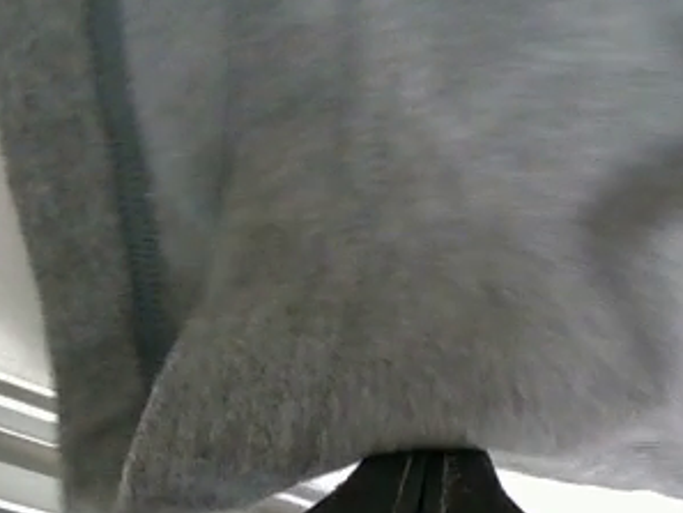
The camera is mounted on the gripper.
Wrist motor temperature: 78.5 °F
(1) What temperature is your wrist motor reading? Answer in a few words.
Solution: 78.5 °F
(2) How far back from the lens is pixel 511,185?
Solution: About 5 inches
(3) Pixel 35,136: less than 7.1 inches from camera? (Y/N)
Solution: Y
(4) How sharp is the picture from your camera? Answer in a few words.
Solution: Soft and somewhat blurry
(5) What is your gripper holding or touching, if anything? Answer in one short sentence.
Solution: It seems to be touching or gripping the edge of a piece of grey fabric.
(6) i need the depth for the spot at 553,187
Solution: About 5 inches
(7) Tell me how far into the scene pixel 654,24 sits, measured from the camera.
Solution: About 5 inches
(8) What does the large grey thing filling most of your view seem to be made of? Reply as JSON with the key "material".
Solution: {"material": "fabric"}
